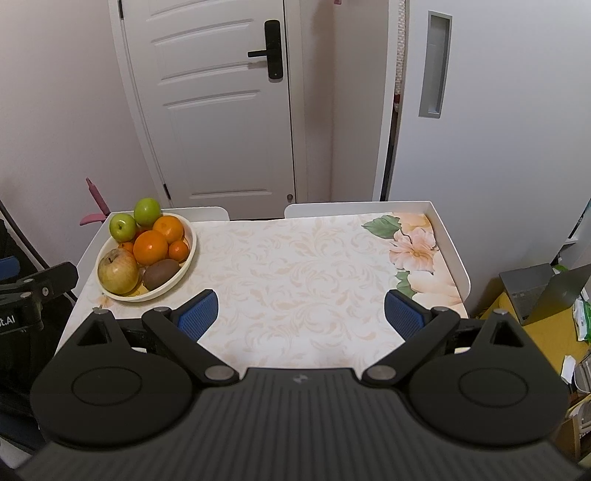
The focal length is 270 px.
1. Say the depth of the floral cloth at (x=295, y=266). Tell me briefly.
Somewhere near 16.8 inches.
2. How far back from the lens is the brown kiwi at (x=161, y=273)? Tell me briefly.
Close to 14.5 inches.
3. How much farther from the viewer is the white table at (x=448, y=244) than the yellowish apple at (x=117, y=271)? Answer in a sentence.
It's 2.3 inches farther away.
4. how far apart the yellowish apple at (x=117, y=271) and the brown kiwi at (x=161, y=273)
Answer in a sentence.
I'd say 2.8 inches.
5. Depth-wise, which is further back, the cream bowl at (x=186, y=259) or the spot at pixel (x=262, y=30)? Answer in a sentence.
It would be the spot at pixel (x=262, y=30).
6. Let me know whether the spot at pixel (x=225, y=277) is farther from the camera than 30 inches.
no
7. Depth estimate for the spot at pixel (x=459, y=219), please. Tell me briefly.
Depth: 23.8 inches.
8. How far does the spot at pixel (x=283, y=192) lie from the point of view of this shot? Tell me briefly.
Close to 59.4 inches.
